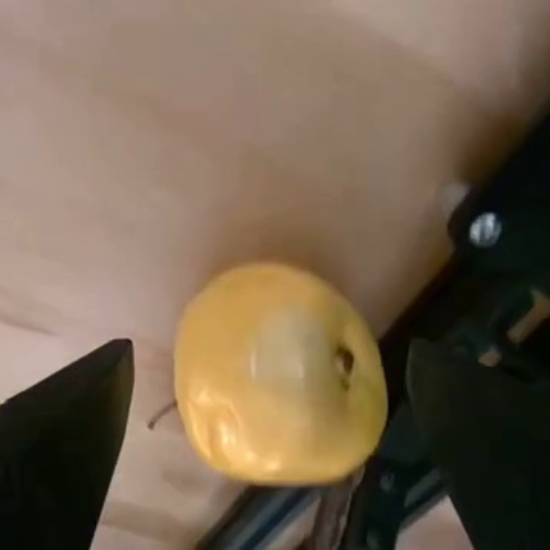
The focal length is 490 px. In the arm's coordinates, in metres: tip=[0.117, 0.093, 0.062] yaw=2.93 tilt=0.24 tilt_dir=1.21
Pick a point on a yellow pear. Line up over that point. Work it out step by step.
Yellow pear: pixel (280, 368)
Spot straight below the gripper: (271, 201)
Gap right in the picture ~ 0.002 m
Gap up in the picture ~ -0.030 m
Picture right, in the arm's axes = (cos(yaw), sin(yaw)) = (cos(2.93), sin(2.93)) = (-0.978, 0.210)
Picture up, in the arm's axes = (-sin(yaw), cos(yaw)) = (-0.210, -0.978)
Move = gap right * picture right + gap up * picture up = 0.002 * (-0.978, 0.210) + (-0.030) * (-0.210, -0.978) = (0.004, 0.030) m
Goal = tip + move = (0.117, 0.093) + (0.004, 0.030) = (0.121, 0.123) m
Length of the move = sqrt(0.004**2 + 0.030**2) = 0.030 m
Already lined up (within 0.02 m)? 0.030 >= 0.02, so no
